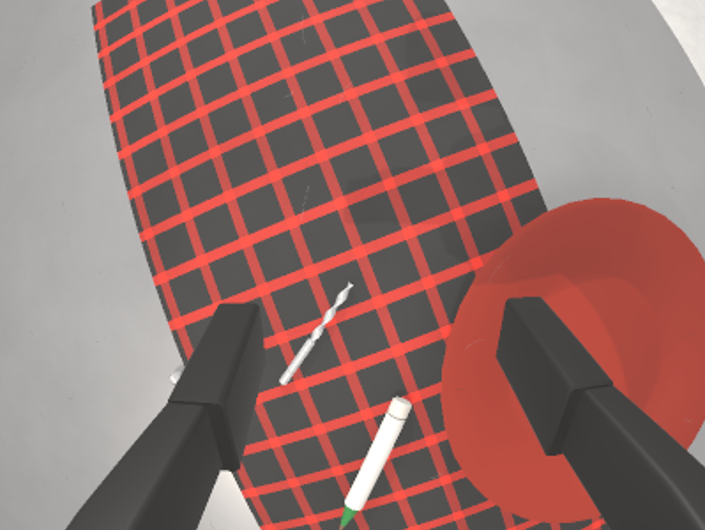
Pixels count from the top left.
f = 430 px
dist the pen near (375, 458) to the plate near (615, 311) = 15 cm
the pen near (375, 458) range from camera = 21 cm
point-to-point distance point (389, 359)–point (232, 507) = 13 cm
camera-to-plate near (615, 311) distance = 20 cm
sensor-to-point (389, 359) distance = 22 cm
